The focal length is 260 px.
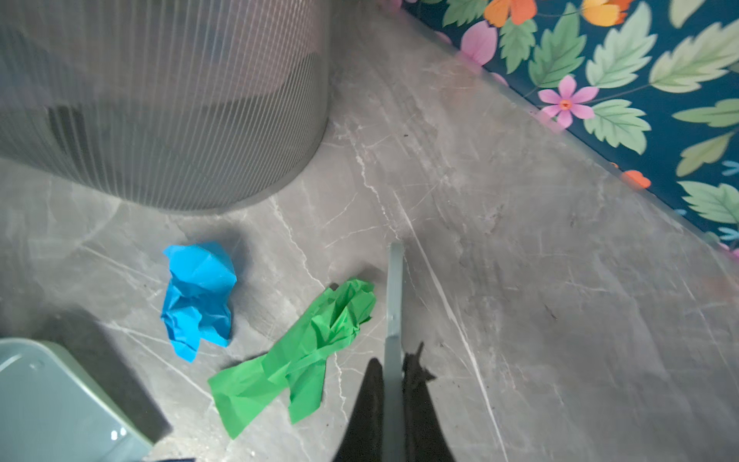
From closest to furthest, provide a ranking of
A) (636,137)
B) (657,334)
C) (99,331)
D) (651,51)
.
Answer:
(99,331) < (651,51) < (657,334) < (636,137)

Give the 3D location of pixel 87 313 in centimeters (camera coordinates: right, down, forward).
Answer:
(-21.6, 6.1, 18.7)

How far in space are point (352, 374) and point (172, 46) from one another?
216mm

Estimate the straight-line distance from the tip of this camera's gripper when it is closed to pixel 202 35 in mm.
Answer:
145

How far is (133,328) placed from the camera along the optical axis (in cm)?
18.9

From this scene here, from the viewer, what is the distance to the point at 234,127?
157 mm

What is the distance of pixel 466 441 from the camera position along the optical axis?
211 mm

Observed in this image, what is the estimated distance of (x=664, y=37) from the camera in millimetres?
224

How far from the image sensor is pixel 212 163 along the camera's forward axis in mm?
166

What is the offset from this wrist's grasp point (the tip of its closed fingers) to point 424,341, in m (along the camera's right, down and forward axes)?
(0.034, 0.045, 0.128)

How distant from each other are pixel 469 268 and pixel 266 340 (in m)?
0.184

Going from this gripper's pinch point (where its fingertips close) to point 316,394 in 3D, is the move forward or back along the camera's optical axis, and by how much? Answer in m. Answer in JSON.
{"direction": "forward", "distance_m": 0.104}

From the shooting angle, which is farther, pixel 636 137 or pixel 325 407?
pixel 636 137

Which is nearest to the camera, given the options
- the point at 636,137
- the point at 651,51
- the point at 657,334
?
the point at 651,51

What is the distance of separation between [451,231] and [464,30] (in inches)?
9.07

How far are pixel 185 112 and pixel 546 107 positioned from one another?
1.199 ft

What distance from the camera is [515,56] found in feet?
0.981

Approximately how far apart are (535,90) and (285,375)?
379 mm

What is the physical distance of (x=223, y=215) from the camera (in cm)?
21.8

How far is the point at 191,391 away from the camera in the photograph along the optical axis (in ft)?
0.613

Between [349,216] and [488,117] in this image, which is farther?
[488,117]

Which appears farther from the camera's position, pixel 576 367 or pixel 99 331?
pixel 576 367

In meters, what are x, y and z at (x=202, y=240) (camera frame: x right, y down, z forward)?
(-0.150, 0.013, 0.211)

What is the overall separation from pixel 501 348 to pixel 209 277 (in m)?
0.246

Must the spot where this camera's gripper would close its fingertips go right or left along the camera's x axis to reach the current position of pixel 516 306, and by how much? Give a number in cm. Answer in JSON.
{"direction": "right", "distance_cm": 12.3}

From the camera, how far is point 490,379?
225 mm

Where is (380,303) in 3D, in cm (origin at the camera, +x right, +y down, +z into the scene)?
(-0.5, 6.5, 22.4)
